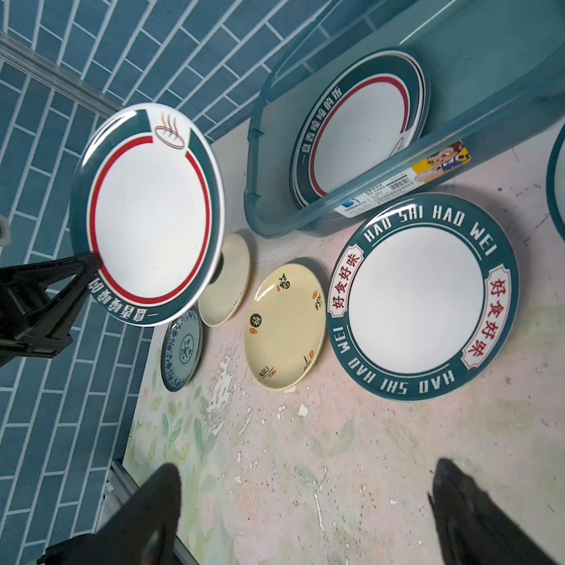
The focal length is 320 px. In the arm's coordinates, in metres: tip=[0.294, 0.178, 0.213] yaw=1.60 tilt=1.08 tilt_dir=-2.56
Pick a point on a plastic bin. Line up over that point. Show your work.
Plastic bin: pixel (504, 53)
Spot straight below the gripper: (498, 449)
Gap right in the image: about 0.072 m
Gap up in the image: about 0.320 m
Image right, in the arm's axes = (cos(yaw), sin(yaw)) = (cos(1.60), sin(1.60)) = (-0.029, 1.000)
Image up, in the arm's axes = (-sin(yaw), cos(yaw)) = (-1.000, -0.029)
Move = gap right * image right + gap up * image up = 0.072 * (-0.029, 1.000) + 0.320 * (-1.000, -0.029) = (-0.322, 0.063) m
New position = tip + move = (0.294, 0.178) + (-0.322, 0.063) = (-0.028, 0.241) m
Distance to move = sqrt((-0.322)^2 + 0.063^2) = 0.328 m
Already lined up (within 0.02 m)? 0.328 >= 0.02, so no
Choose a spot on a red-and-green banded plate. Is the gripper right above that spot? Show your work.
Red-and-green banded plate: pixel (147, 198)
Spot straight below the gripper: (498, 449)
Gap right in the image: about -0.202 m
Gap up in the image: about 0.199 m
Image right, in the arm's axes = (cos(yaw), sin(yaw)) = (cos(1.60), sin(1.60)) = (-0.029, 1.000)
Image up, in the arm's axes = (-sin(yaw), cos(yaw)) = (-1.000, -0.029)
Move = gap right * image right + gap up * image up = -0.202 * (-0.029, 1.000) + 0.199 * (-1.000, -0.029) = (-0.193, -0.208) m
New position = tip + move = (0.294, 0.178) + (-0.193, -0.208) = (0.101, -0.030) m
Distance to move = sqrt((-0.193)^2 + (-0.208)^2) = 0.284 m
Lined up (within 0.02 m)? 0.284 >= 0.02, so no
